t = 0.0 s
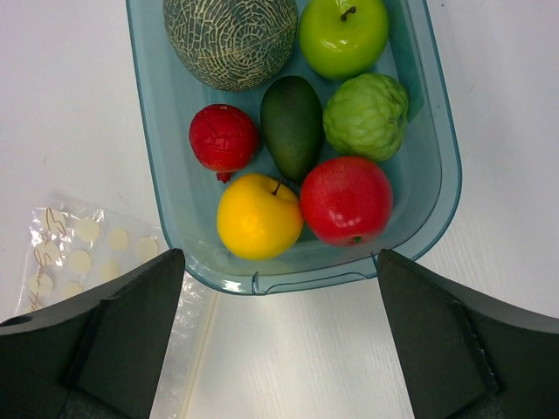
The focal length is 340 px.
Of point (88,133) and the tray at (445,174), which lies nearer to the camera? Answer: tray at (445,174)
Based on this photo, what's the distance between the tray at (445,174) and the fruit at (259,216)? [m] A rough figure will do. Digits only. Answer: 0.15
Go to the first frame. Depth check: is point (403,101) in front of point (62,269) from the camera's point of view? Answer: Yep.
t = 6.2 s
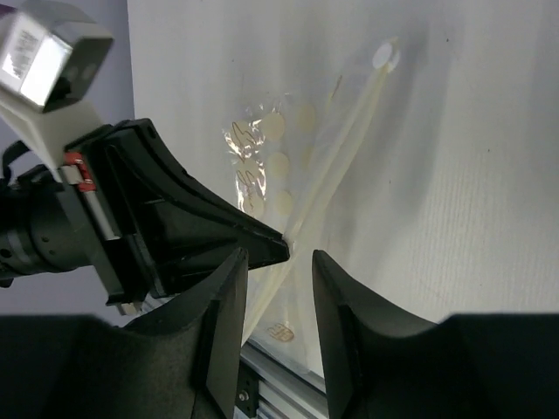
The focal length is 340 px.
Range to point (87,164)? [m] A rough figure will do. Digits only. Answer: 0.16
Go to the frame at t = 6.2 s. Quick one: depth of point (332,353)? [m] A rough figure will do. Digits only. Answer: 0.10
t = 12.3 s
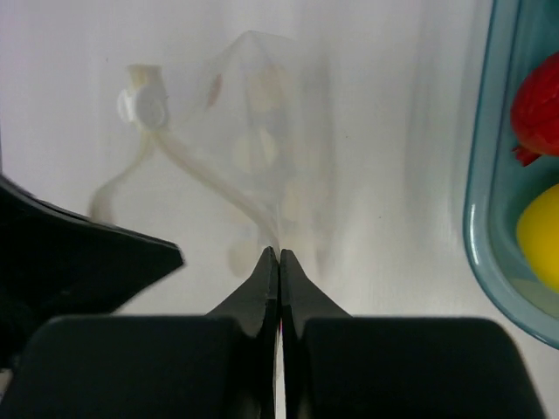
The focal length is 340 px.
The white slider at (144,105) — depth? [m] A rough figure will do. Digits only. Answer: 0.41
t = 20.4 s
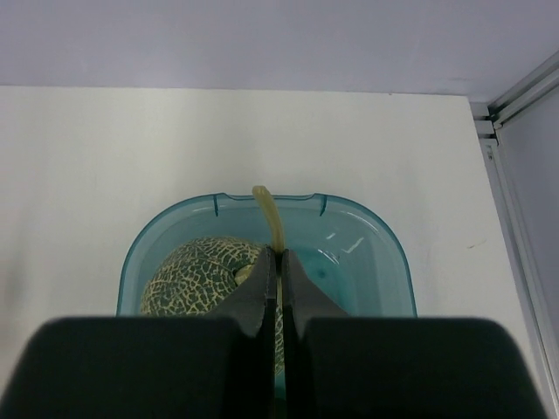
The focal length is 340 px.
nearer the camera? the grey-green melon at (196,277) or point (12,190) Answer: grey-green melon at (196,277)
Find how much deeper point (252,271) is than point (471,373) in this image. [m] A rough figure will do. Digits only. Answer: 0.08
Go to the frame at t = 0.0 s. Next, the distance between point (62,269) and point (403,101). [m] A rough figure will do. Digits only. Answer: 0.43
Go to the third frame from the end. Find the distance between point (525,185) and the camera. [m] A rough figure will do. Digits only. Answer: 0.21
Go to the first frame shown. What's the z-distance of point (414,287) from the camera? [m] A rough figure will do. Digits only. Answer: 0.11
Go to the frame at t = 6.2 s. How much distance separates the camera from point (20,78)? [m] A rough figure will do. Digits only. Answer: 0.15
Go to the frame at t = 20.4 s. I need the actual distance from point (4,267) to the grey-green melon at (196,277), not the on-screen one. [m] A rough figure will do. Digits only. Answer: 0.27
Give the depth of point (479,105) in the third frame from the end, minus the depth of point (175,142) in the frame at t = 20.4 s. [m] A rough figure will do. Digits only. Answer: -0.18
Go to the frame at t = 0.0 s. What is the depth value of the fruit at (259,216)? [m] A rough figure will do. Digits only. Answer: 0.28
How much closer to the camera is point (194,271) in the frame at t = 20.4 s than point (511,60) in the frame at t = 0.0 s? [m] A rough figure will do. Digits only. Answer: 0.13
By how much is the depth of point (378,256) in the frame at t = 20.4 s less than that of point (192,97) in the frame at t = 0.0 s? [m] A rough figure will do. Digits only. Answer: 0.06
